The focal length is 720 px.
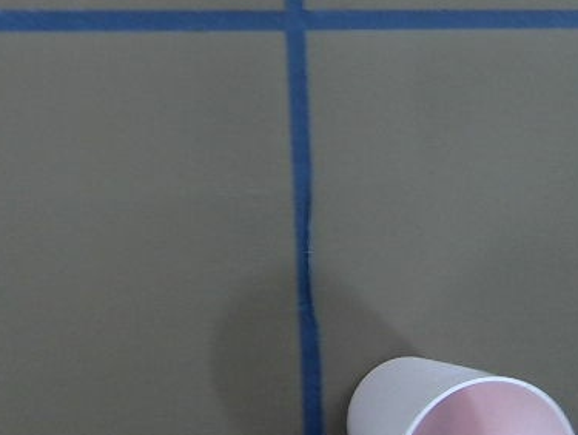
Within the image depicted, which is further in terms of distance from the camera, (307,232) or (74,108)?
(307,232)

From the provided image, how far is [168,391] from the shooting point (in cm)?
32.8

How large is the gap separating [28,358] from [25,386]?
1.2 cm

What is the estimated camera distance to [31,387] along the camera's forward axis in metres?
0.313

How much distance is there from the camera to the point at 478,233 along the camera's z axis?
364 mm

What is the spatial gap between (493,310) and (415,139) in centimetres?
9.5

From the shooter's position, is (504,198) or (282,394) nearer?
(282,394)

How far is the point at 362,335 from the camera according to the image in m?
0.349

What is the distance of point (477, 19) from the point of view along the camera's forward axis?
36.2 cm

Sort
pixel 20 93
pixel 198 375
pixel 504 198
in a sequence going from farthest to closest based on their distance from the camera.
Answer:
pixel 504 198 > pixel 198 375 > pixel 20 93

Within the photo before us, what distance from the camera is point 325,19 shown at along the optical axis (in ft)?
1.123

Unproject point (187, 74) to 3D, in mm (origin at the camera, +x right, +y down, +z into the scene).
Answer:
(-47, -66, 326)

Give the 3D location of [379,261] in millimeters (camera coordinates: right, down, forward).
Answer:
(44, 21, 351)

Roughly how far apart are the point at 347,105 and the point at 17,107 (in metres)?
0.152

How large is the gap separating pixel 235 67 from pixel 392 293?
133 mm

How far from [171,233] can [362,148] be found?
100mm

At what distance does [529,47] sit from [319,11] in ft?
0.373

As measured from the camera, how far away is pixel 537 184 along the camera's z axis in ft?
1.218

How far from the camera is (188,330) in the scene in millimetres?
329

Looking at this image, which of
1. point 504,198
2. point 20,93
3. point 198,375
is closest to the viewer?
point 20,93

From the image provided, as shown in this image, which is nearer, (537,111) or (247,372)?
(247,372)

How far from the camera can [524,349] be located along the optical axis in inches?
14.59

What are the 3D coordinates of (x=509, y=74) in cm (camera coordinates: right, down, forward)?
(11.3, -7.3, 36.6)
